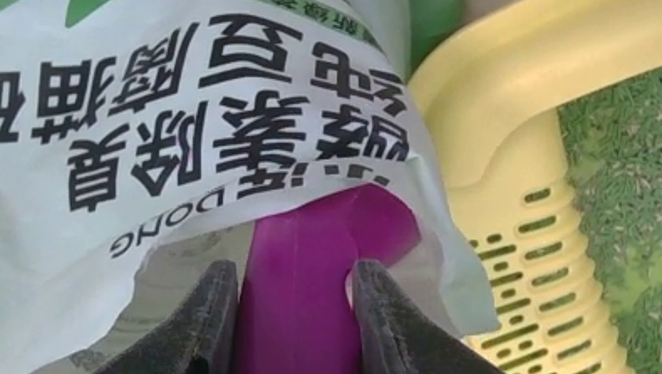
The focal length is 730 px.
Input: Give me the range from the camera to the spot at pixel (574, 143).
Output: Approx. 371 millimeters
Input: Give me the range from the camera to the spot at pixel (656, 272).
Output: Approx. 389 millimeters
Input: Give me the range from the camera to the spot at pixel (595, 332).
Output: Approx. 315 millimeters
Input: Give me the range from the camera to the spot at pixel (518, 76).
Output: Approx. 268 millimeters
